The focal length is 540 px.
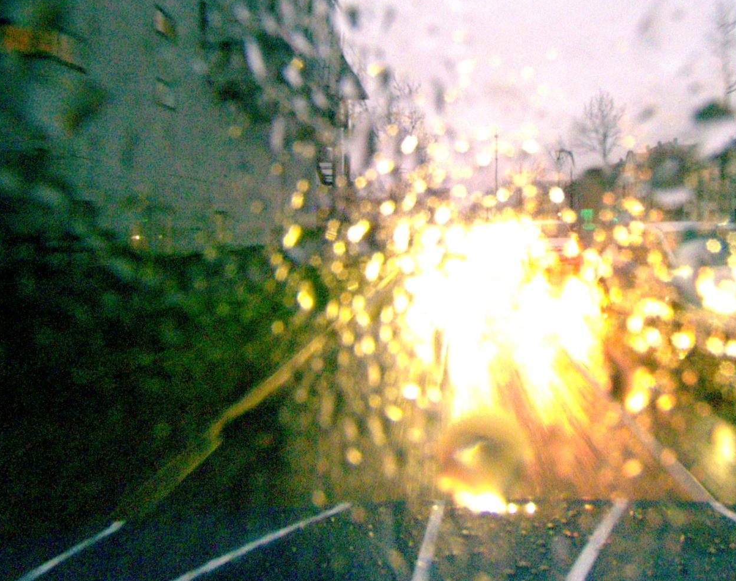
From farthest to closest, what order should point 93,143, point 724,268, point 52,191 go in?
point 93,143
point 52,191
point 724,268

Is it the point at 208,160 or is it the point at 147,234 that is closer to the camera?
the point at 147,234

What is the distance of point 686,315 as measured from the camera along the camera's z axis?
5556 millimetres

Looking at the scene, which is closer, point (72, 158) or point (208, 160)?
point (72, 158)

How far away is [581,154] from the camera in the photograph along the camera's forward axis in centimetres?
2726

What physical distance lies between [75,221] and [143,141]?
4871 millimetres

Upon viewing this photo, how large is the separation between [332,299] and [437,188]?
38.8 m

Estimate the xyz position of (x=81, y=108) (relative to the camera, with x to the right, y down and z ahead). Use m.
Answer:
(-9.00, -5.88, 18.13)

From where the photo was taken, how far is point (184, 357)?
630cm

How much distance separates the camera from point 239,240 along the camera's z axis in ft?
102

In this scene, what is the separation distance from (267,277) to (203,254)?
1145 cm

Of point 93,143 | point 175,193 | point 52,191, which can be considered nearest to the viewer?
point 52,191

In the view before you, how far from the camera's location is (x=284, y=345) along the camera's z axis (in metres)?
7.06

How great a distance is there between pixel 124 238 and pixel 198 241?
18.2 ft

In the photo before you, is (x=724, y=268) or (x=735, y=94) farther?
(x=735, y=94)

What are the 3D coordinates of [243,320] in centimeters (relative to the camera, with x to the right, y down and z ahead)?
(-172, 41, 820)

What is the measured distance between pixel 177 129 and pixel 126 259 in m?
6.58

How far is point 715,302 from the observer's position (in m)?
5.35

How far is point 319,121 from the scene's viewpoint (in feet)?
129

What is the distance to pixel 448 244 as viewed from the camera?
21482 mm

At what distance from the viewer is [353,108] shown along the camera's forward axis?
16.5m

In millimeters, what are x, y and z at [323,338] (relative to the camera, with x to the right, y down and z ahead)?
(-555, 645, 7785)

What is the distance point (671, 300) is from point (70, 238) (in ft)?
58.1
